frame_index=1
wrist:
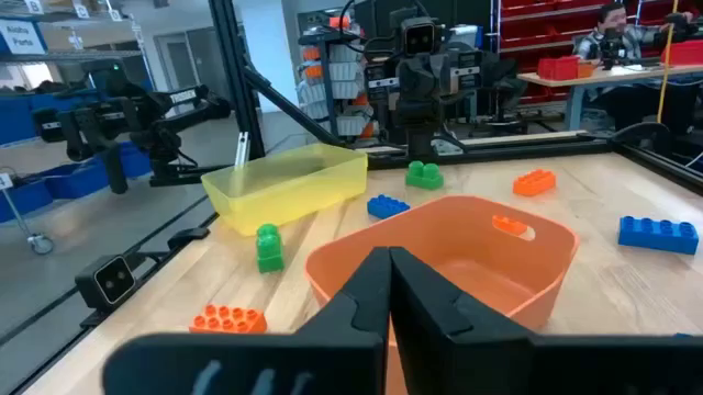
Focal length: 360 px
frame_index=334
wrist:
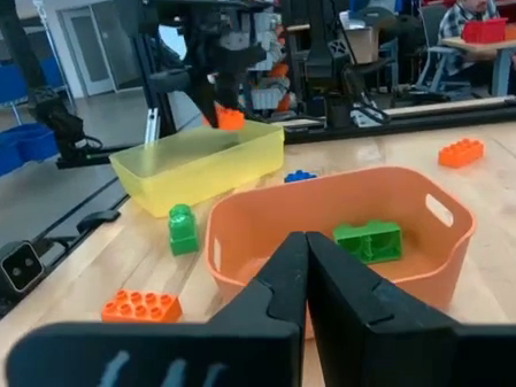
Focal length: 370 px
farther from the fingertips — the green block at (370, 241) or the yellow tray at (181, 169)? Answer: the yellow tray
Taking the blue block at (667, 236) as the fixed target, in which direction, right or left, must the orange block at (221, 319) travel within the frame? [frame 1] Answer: right
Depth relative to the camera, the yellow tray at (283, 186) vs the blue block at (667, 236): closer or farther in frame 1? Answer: farther
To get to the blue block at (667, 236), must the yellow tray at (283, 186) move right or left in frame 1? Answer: right
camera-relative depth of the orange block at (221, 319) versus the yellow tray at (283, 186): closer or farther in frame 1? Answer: closer
